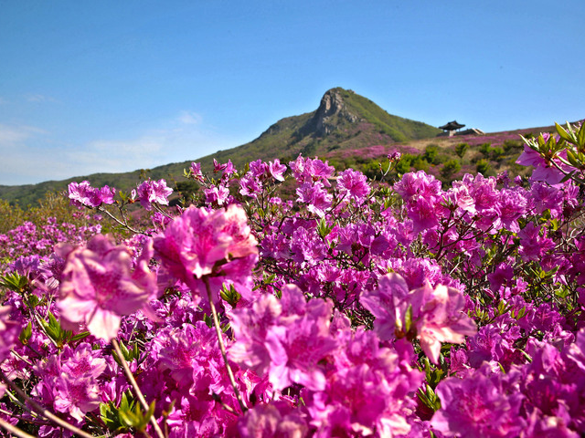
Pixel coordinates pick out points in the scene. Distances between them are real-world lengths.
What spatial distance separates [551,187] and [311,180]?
73.3 inches

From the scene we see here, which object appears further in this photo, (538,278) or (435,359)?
(538,278)

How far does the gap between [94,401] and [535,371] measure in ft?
5.01

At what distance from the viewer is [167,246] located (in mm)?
881

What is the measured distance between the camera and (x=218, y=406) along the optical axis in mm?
1107

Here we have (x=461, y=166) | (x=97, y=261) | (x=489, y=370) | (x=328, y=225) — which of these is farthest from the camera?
(x=461, y=166)

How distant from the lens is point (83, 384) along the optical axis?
1280 mm

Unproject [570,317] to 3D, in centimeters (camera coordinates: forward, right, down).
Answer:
(230, 195, 69)

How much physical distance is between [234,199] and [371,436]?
2.64m

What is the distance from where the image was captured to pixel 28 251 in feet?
31.9

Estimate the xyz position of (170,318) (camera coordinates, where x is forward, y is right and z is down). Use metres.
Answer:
(2.06, -0.79, 0.64)

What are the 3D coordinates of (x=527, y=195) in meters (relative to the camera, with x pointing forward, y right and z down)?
(2.64, 1.89, -0.19)

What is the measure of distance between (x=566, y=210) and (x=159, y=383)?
375 cm

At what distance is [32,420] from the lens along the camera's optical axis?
1224 mm

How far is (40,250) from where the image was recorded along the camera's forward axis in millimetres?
9648

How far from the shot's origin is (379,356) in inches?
31.9

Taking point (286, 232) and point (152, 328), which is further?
point (286, 232)

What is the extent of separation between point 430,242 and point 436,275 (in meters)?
0.97

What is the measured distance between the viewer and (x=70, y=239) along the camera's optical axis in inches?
414

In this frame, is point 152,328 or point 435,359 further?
point 152,328

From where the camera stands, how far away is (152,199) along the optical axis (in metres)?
3.00

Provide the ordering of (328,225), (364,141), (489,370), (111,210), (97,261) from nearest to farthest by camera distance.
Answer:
(97,261)
(489,370)
(328,225)
(111,210)
(364,141)

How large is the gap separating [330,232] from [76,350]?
1.90 m
